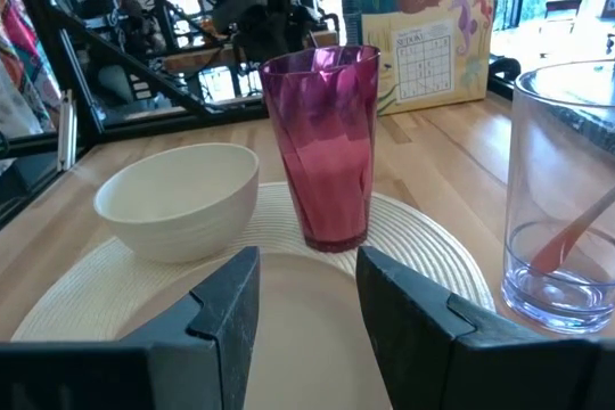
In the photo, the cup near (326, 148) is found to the right of the gripper.
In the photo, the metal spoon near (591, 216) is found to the right of the gripper.
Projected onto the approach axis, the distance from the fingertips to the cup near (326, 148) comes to 0.171 m.
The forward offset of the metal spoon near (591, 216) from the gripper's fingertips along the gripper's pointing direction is 0.072 m.
